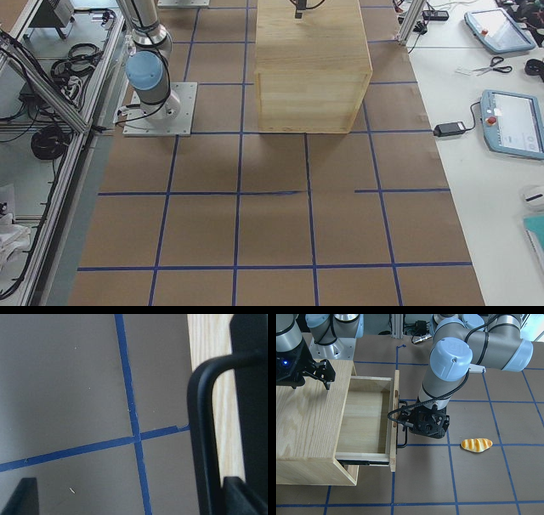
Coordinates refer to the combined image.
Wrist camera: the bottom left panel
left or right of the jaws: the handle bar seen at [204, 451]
Right, judging by the image.
